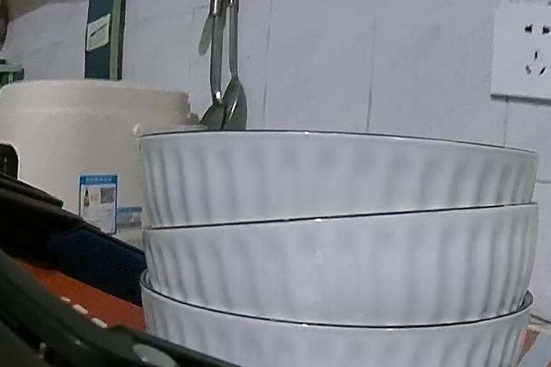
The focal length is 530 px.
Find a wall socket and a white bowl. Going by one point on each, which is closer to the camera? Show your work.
Wall socket: at (539, 40), depth ≈ 43.6 cm
White bowl: at (456, 264), depth ≈ 9.8 cm
Compare the depths: 9.8 < 43.6
Closer: white bowl
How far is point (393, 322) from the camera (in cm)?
9.8
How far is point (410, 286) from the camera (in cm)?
9.6
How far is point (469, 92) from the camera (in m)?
0.493
